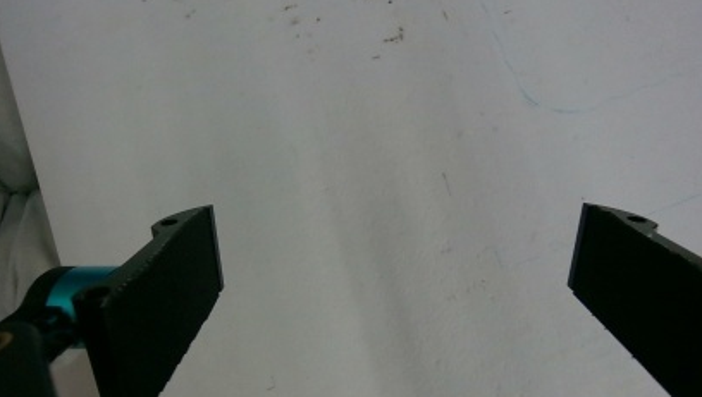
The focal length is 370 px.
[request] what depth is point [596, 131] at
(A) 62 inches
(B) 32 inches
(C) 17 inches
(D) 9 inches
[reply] D
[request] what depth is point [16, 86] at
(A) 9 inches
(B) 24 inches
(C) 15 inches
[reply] A
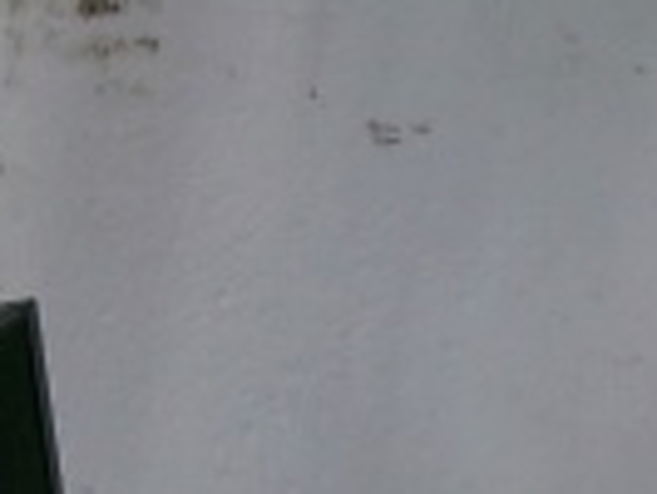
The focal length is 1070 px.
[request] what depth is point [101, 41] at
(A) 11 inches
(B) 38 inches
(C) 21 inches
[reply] A
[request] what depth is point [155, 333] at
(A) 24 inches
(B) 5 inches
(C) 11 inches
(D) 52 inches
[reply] C
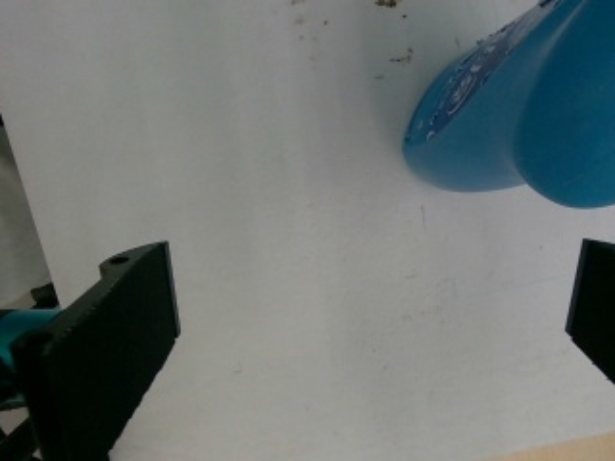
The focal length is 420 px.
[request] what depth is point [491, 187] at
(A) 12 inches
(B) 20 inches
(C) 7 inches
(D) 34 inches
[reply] C
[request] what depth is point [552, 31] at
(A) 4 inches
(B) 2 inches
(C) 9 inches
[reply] A
